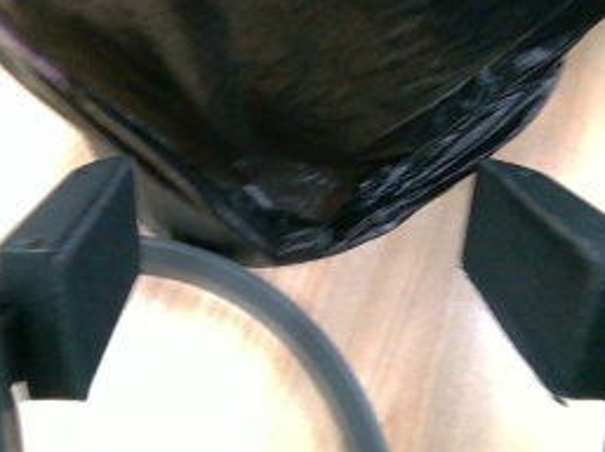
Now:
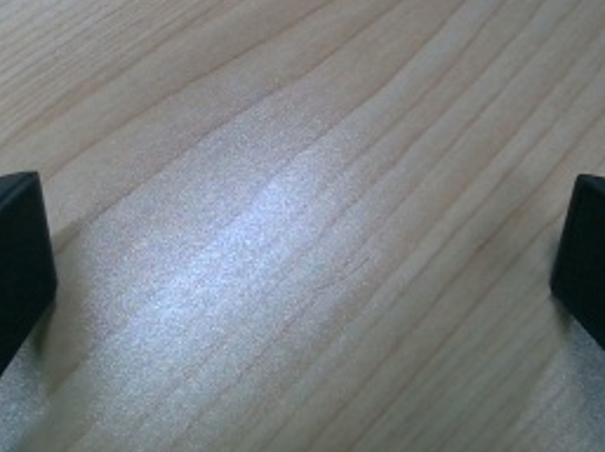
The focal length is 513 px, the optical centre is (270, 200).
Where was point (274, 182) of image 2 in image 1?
out of view
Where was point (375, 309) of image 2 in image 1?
out of view
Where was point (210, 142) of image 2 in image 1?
out of view
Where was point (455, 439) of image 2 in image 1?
out of view
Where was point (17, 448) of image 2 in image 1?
out of view
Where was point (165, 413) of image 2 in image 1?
out of view
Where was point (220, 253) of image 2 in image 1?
out of view
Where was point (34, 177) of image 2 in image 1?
on the gripper
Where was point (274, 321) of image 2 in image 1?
out of view
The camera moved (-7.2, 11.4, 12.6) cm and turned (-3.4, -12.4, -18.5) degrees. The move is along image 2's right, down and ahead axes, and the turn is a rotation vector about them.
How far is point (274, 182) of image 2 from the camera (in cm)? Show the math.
In image 1: out of view, so can't triangulate
Depth by eye ≈ 10.5 cm
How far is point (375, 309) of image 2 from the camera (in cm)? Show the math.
In image 1: out of view, so can't triangulate
Depth by eye ≈ 9.5 cm
